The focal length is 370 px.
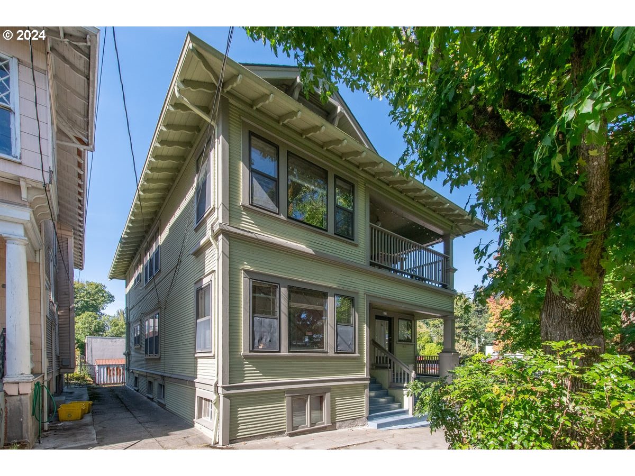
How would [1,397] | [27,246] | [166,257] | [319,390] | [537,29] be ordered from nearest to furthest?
[537,29]
[1,397]
[27,246]
[319,390]
[166,257]

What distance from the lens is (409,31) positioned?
5066 mm

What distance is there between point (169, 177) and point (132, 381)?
10.6 m

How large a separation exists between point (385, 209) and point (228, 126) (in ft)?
20.8

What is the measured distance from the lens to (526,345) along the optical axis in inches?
368

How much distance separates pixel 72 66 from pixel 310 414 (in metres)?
8.37

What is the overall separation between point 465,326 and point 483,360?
4175cm

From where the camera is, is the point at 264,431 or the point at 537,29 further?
the point at 264,431

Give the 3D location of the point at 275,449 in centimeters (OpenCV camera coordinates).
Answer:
(-71, 357, 627)

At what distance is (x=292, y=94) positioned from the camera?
29.2 ft

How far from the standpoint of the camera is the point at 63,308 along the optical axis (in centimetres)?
1525

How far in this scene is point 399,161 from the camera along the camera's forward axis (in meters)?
6.39

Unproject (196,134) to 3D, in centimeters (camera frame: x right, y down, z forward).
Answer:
(-271, -233, 835)

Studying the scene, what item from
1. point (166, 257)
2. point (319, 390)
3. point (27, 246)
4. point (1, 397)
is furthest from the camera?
point (166, 257)

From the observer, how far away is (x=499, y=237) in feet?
15.4

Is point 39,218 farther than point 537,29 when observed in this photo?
Yes

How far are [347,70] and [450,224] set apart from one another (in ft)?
28.5

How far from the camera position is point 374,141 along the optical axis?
10742mm

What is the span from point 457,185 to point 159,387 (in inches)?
402

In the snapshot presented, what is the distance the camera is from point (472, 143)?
5.48m

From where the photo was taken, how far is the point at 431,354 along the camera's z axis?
22.4 metres

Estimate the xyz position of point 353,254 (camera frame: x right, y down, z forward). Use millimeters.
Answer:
(900, 407, 9383)
